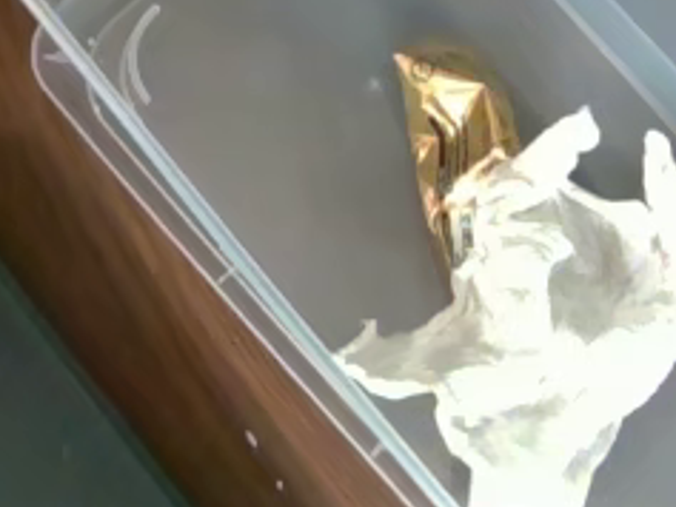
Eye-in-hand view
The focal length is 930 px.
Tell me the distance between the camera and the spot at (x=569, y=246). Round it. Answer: 32 centimeters
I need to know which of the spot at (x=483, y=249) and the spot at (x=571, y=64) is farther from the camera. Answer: The spot at (x=571, y=64)
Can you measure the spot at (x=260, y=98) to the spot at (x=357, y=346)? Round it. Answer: 11 centimeters
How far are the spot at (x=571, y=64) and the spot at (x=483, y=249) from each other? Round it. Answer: 10 centimeters
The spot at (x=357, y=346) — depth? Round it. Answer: 30 centimeters
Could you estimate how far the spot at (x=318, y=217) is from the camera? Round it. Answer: 36 centimeters
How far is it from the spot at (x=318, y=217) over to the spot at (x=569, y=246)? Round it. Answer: 9 centimeters
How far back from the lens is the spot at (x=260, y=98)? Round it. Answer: 36 centimeters
